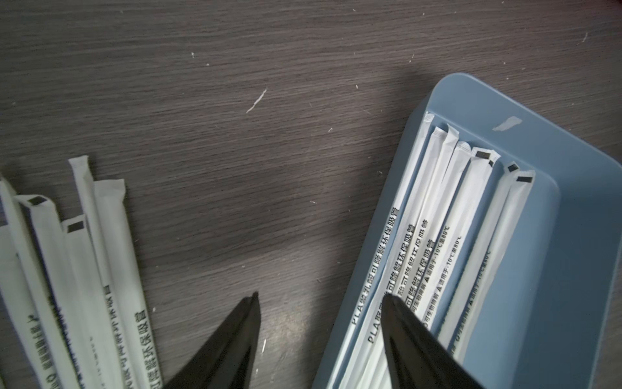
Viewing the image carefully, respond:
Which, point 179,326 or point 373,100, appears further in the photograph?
point 373,100

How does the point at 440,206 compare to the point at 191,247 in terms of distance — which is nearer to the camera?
the point at 191,247

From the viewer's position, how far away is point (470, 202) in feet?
0.599

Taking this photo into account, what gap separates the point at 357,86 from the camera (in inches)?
7.18

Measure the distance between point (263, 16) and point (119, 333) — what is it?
0.237m

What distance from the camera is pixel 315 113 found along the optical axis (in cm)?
17.5

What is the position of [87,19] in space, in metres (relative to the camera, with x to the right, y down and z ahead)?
(-0.160, -0.111, 0.153)

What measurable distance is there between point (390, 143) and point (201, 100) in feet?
0.500

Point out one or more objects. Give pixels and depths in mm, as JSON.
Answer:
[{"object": "tabletop", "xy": [235, 168], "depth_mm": 163}, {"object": "storage box", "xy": [571, 269], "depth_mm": 182}, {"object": "straws", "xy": [471, 218], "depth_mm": 185}]

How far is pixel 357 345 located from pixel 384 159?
0.444 feet

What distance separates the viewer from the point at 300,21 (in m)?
0.178

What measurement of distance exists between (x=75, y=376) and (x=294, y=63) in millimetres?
250

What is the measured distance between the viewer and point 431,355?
0.180 ft

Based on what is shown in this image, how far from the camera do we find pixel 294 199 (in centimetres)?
16.9

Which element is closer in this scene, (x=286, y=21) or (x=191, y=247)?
(x=191, y=247)

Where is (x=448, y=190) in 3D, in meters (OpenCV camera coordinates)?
(0.110, 0.001, 0.179)

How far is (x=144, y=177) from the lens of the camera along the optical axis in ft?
0.501

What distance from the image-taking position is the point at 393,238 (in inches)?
6.67
